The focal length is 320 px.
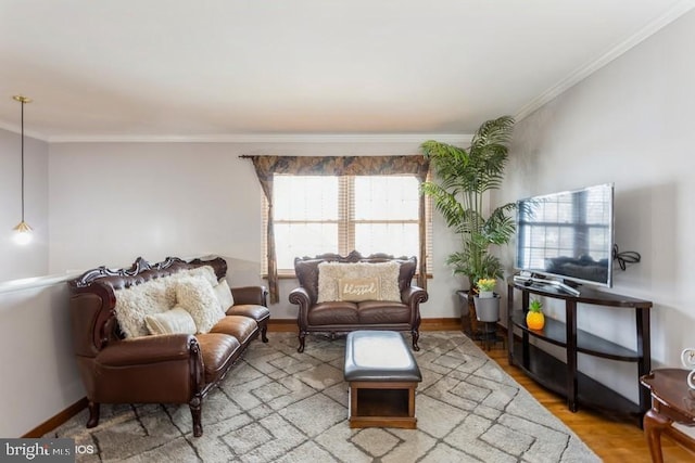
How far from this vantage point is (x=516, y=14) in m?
1.98

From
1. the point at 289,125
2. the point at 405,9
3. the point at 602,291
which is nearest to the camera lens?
the point at 405,9

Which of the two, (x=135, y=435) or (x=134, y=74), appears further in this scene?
(x=134, y=74)

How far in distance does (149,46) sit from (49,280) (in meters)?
1.78

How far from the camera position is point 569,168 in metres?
3.00

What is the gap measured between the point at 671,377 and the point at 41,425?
12.4ft

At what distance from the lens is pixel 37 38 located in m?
2.21

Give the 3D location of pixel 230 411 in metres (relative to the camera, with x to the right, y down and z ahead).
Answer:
(-0.87, 1.34, 2.40)

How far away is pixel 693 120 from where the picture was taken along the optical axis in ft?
6.33

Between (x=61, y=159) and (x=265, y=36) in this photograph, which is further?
(x=61, y=159)

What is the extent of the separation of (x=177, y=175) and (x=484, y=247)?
167 inches

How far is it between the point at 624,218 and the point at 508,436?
1.79 meters

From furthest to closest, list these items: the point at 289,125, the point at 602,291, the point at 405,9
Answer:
the point at 289,125
the point at 602,291
the point at 405,9

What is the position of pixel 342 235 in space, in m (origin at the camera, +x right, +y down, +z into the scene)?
(-0.07, 0.06, 4.61)

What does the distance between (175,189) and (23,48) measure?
232cm

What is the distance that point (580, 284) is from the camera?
2.75 meters

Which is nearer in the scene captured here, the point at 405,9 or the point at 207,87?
the point at 405,9

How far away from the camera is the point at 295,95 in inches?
125

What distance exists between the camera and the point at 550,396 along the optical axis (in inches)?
103

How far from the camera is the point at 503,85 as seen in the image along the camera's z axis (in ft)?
9.87

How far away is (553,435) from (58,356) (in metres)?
3.42

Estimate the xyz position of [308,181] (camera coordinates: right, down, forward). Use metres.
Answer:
(-0.55, -0.71, 4.60)

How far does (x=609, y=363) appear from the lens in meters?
2.57
